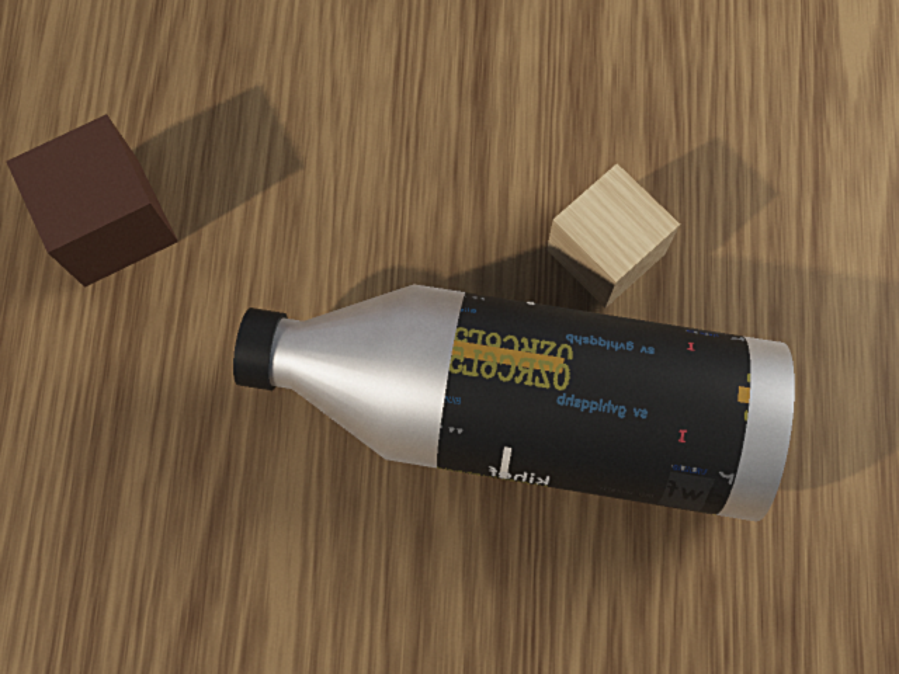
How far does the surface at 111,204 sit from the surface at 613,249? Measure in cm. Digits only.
19.4
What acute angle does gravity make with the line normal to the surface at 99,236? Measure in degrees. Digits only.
89
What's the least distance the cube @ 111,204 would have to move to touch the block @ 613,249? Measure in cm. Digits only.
15.5
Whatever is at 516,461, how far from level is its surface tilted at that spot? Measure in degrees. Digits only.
61
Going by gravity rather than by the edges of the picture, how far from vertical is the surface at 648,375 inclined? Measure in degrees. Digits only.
81
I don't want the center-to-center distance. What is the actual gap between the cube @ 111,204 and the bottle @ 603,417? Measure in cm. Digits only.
5.6
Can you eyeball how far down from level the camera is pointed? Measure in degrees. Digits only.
75
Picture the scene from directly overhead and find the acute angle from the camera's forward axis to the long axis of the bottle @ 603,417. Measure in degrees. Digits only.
77
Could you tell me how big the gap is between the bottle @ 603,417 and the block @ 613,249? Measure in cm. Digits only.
1.4
